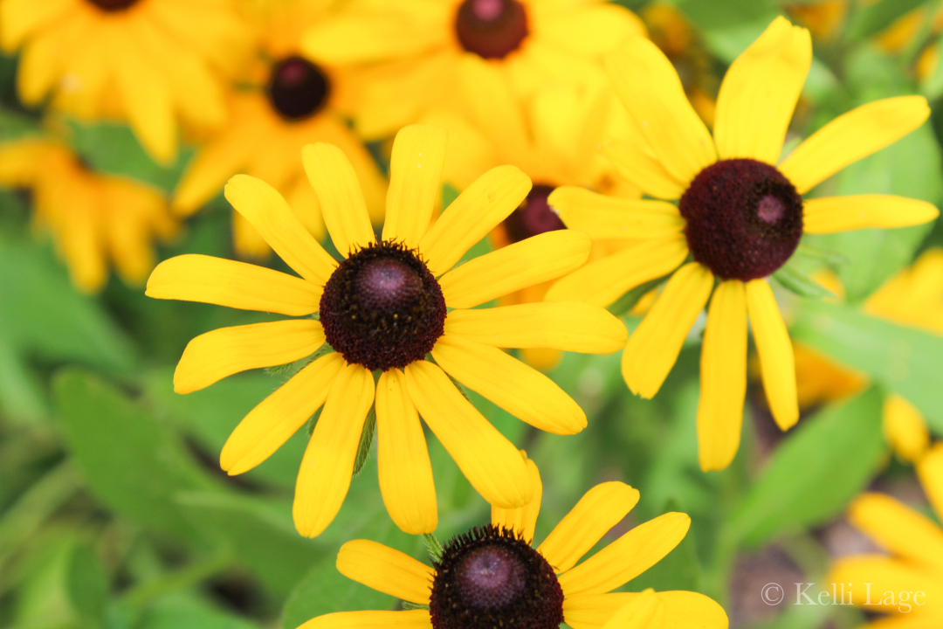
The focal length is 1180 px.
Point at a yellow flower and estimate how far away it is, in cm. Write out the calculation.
Position in the image: (388, 333)
Edge pixels: (147, 292), (615, 348)
Size in pixels = sqrt((615 - 147)^2 + (348 - 292)^2) = 471 px
Physical size ≈ 5.6 cm
Distance = focal length * physical size / size in pixels = 1180 * 5.6 / 471 = 14.0 cm
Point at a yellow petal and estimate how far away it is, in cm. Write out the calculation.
Position in the image: (722, 376)
Edge pixels: (715, 469), (730, 280)
Size in pixels = sqrt((730 - 715)^2 + (469 - 280)^2) = 190 px
Physical size ≈ 2.4 cm
Distance = focal length * physical size / size in pixels = 1180 * 2.4 / 190 = 14.9 cm
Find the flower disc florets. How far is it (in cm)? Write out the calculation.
Position in the image: (383, 307)
Edge pixels: (377, 369), (388, 240)
Size in pixels = sqrt((388 - 377)^2 + (369 - 240)^2) = 129 px
Physical size ≈ 1.5 cm
Distance = focal length * physical size / size in pixels = 1180 * 1.5 / 129 = 13.7 cm
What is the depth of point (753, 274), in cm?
15.2
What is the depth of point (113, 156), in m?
0.224
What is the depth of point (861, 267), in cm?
19.5
